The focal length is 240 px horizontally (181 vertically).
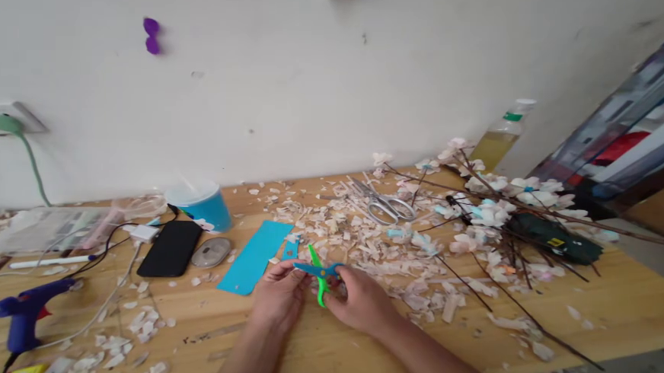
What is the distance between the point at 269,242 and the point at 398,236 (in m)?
0.27

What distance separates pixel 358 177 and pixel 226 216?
1.235ft

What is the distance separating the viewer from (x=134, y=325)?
333 mm

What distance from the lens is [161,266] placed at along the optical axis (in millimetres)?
413

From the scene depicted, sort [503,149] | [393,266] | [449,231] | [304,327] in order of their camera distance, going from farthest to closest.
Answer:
[503,149], [449,231], [393,266], [304,327]

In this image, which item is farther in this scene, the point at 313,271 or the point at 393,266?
the point at 393,266

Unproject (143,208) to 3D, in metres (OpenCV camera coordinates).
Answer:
(-0.453, 0.070, 0.538)

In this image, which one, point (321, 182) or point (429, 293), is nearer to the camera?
point (429, 293)

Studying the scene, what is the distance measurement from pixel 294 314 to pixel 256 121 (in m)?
0.50

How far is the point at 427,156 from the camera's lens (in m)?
0.71

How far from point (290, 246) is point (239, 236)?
12.2 cm

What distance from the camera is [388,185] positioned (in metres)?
0.67

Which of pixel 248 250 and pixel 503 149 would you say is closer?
pixel 248 250

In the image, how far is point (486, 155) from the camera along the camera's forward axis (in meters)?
0.66

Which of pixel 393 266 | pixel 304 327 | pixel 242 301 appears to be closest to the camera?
pixel 304 327

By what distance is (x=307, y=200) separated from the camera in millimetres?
601

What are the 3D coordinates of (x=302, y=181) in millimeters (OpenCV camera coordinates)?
(-85, -17, 676)

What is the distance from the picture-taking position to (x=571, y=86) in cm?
69.3

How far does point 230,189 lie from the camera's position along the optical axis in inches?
25.42

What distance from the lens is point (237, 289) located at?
0.39 metres

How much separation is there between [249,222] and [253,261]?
0.438ft

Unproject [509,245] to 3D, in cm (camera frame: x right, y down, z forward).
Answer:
(33.0, 14.8, 47.3)

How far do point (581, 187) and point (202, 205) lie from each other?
7.502 ft
